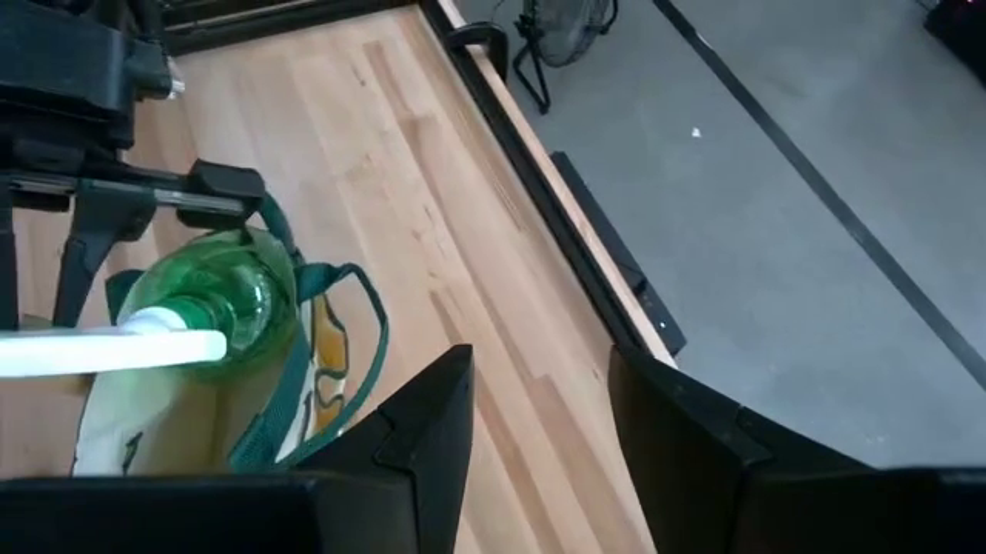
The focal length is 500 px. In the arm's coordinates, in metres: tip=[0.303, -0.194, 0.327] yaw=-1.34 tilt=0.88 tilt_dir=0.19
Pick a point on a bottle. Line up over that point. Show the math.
Bottle: at (207, 320)
Where the gripper would land: (491, 505)
Offset right in the image ≈ -0.153 m
Offset up in the image ≈ 0.066 m
Image right, in the arm's axes = (cos(yaw), sin(yaw)) = (cos(-1.34), sin(-1.34)) = (0.229, -0.973)
Image up, in the arm's axes = (-sin(yaw), cos(yaw)) = (0.973, 0.229)
Move = offset right * image right + offset up * image up = -0.153 * (0.229, -0.973) + 0.066 * (0.973, 0.229) = (0.029, 0.164) m
New position = tip + move = (0.303, -0.194) + (0.029, 0.164) = (0.332, -0.030) m
Distance to move = sqrt(0.029^2 + 0.164^2) = 0.167 m
Lined up before the move (within 0.02 m)? 0.167 >= 0.02, so no
